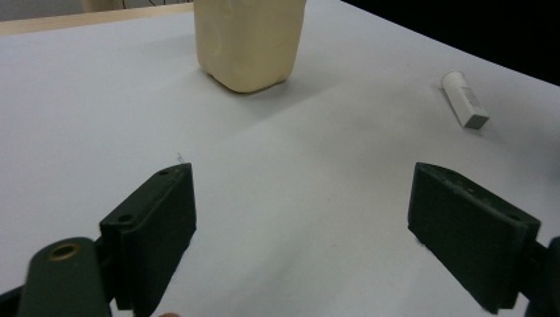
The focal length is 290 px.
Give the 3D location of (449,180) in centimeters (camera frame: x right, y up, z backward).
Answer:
(4.9, -0.6, -8.3)

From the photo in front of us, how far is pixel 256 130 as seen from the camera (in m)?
0.256

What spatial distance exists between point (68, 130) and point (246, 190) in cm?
14.8

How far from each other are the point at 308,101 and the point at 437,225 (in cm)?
23.4

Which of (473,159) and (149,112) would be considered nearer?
(149,112)

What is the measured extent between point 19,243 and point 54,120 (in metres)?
0.110

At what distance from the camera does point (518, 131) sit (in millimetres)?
330

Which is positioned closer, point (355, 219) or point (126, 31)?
point (355, 219)

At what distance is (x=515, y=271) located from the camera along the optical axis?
0.065 meters

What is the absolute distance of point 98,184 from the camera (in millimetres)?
189

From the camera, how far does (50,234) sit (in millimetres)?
161

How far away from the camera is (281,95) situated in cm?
30.3

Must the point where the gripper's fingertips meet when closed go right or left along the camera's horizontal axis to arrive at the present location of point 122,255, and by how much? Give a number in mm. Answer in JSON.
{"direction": "left", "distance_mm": 46}

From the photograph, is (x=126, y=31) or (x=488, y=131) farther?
(x=126, y=31)

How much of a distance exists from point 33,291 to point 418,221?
100mm

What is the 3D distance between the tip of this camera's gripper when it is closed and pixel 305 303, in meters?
0.083

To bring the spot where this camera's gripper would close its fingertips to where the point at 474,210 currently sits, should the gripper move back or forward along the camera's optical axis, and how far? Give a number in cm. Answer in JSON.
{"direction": "back", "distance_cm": 4.1}

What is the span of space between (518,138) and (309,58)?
0.260m

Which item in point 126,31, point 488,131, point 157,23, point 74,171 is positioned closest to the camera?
point 74,171

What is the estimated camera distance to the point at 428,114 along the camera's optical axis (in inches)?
12.78

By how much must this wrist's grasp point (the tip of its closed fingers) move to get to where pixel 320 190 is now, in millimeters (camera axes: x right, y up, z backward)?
(21, -17, -103)

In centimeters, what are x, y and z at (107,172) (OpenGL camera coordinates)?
(-12.0, -0.9, -19.8)

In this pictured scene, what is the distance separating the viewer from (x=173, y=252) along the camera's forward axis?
0.082 meters

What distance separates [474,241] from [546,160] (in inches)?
12.52

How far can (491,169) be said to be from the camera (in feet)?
0.885

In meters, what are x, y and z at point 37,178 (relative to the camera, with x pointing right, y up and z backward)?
(-0.158, -0.013, -0.185)

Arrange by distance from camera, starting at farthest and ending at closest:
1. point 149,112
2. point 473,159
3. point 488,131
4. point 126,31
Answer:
point 126,31
point 488,131
point 473,159
point 149,112
